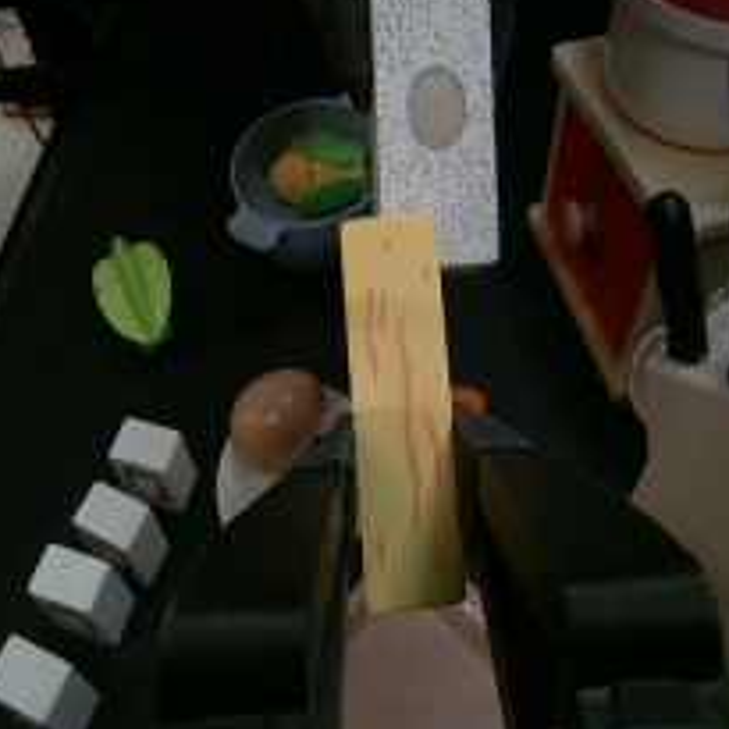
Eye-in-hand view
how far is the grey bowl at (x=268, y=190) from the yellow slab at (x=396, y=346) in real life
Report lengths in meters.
0.354 m
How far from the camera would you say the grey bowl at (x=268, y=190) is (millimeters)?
458 mm
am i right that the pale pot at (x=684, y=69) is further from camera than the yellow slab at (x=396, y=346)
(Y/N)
Y
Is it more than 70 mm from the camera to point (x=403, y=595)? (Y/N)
Y
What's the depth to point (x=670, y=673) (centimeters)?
7.1 cm
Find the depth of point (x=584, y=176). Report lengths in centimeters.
37.5 cm
